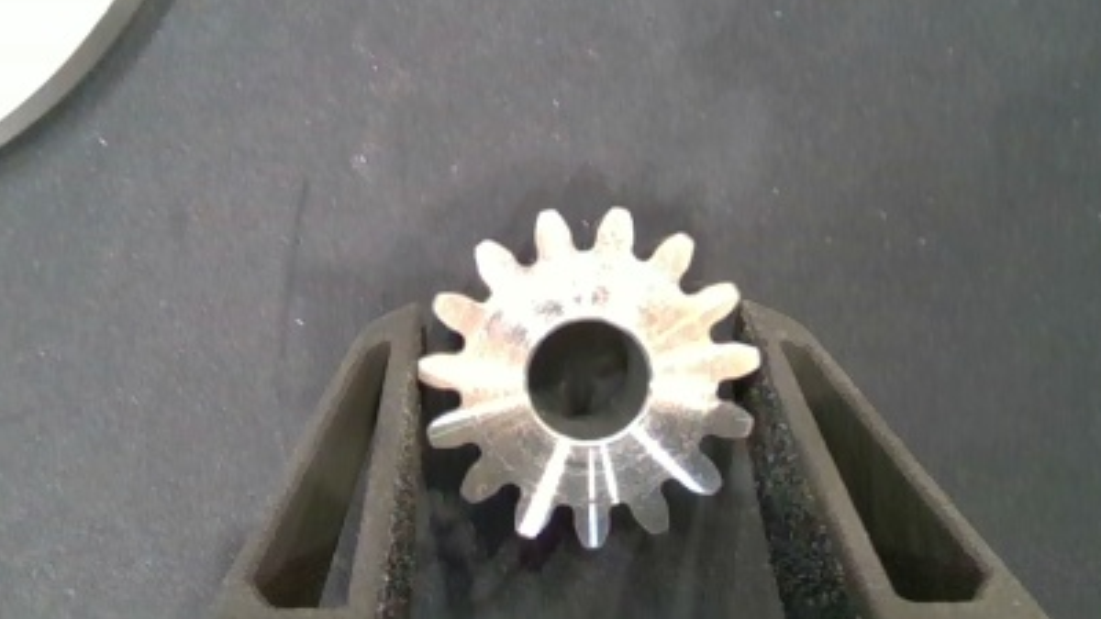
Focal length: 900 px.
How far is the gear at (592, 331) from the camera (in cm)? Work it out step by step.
Physical span ≈ 3.7 cm
Edge pixels: (571, 507), (607, 215)
Span in the image = √((607 - 571)² + (507 - 215)²) = 294 px
Distance from the camera = focal length · physical span / span in the image = 900 · 3.7 / 294 = 11.3 cm
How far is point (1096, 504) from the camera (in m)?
0.132
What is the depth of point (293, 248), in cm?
13.4
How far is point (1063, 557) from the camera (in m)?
0.133
